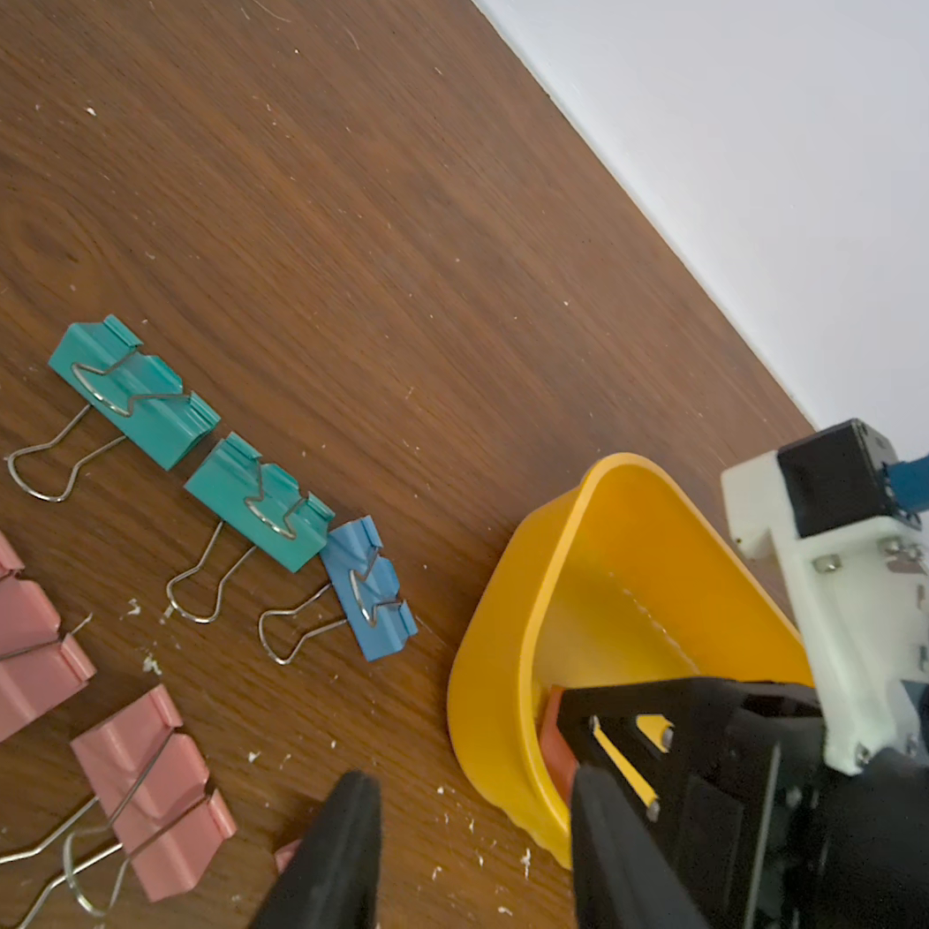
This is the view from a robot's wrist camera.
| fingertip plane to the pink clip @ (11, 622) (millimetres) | 69 |
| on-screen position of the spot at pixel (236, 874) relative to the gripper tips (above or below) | below |
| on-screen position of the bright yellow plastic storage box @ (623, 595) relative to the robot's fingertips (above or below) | above |
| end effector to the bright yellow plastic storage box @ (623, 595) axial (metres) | 0.213 |
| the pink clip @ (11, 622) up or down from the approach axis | down |
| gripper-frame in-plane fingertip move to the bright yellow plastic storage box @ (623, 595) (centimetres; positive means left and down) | (-9.1, 14.4) |
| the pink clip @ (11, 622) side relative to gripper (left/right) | left |
